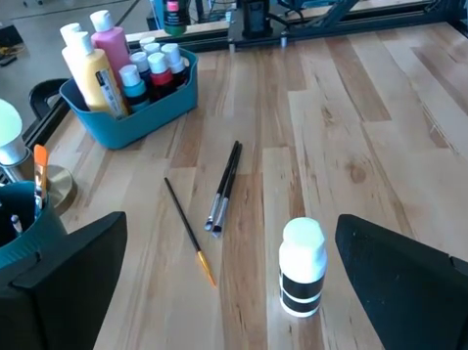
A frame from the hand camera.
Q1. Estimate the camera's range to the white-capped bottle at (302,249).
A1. 20.7 cm

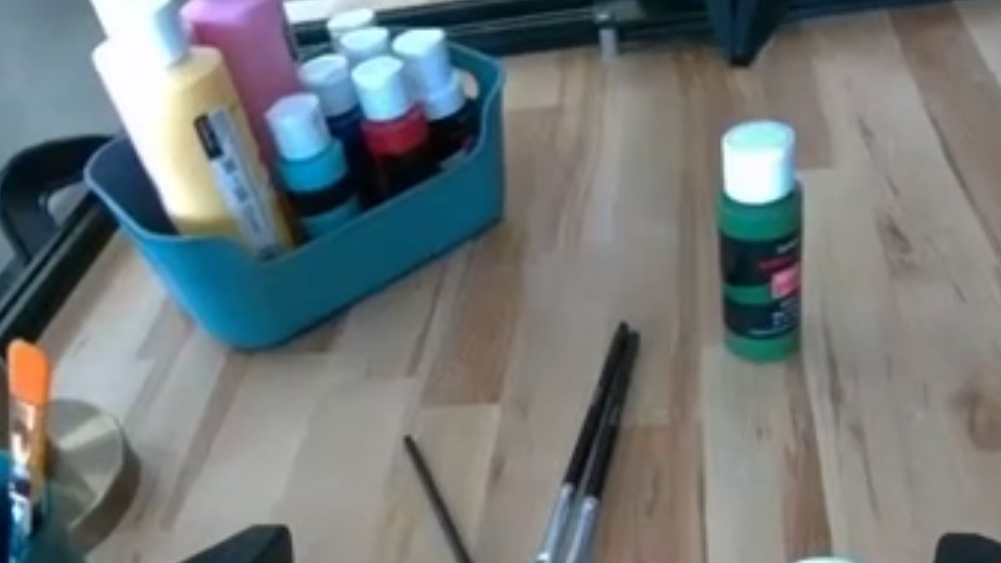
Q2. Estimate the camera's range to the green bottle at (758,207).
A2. 37.1 cm

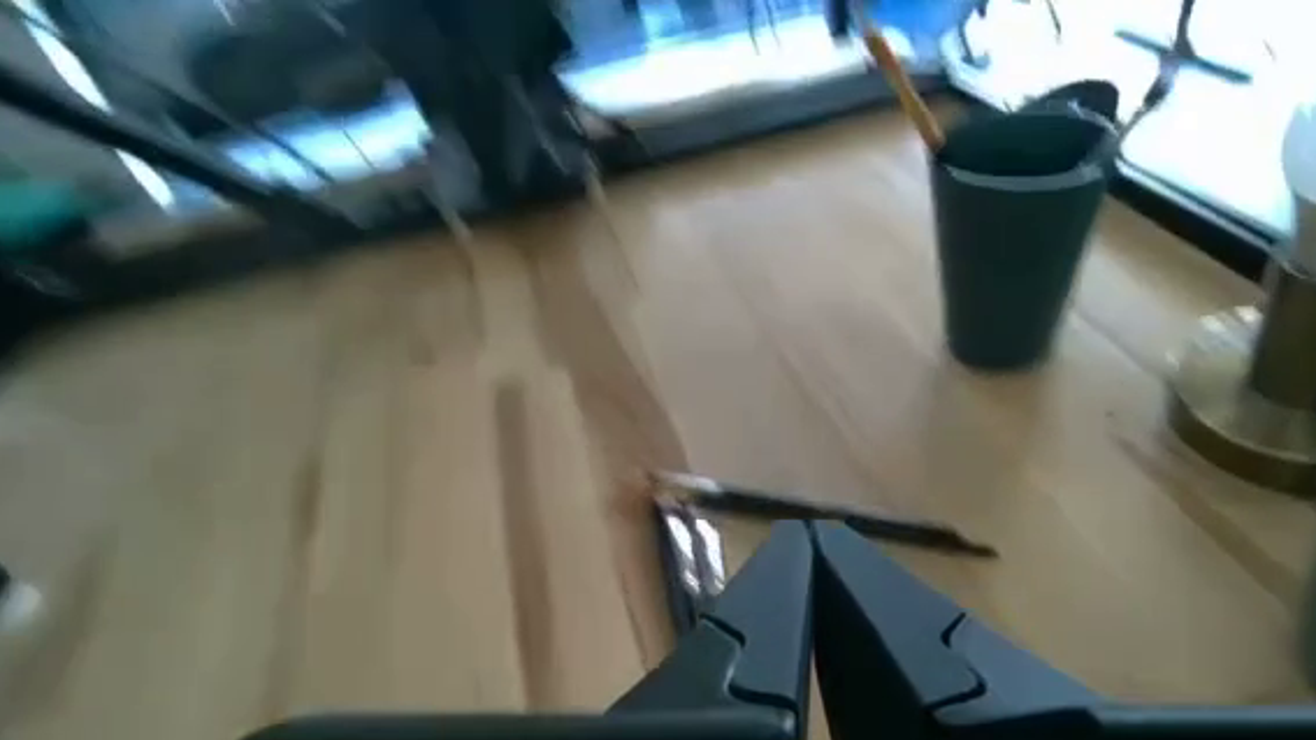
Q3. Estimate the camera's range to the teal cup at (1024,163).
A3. 35.4 cm

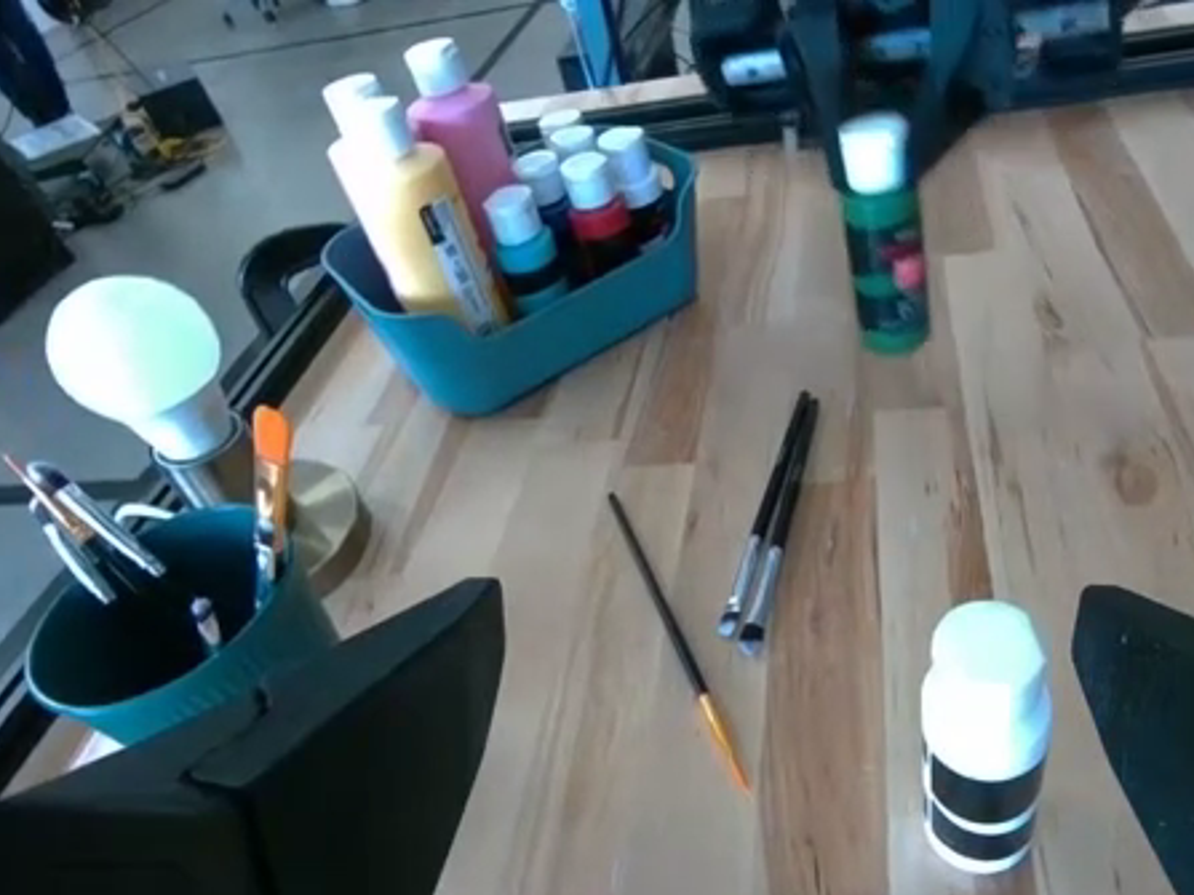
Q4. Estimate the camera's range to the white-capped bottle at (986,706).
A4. 21.1 cm

